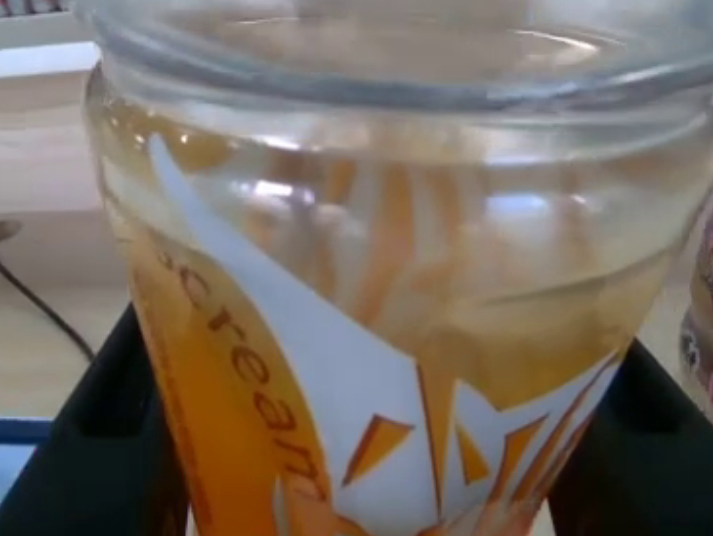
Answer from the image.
(1) distance from camera to the spot at 100,491?
1. 7.1 centimeters
2. 4.6 centimeters
Solution: 1
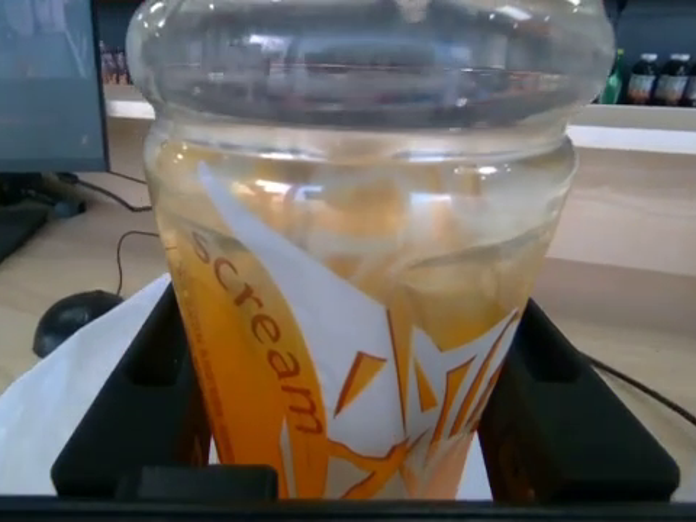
(2) distance from camera to the spot at 97,158?
1. 51.2 centimeters
2. 29.1 centimeters
Solution: 1
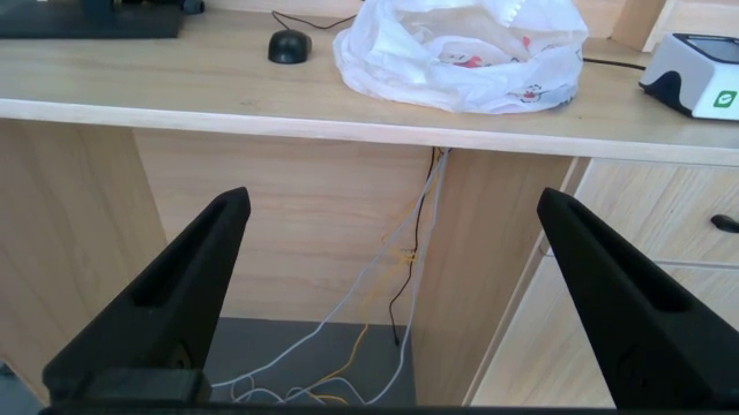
(3) distance from camera to the spot at 226,347?
1. 191.6 centimeters
2. 117.0 centimeters
Solution: 2
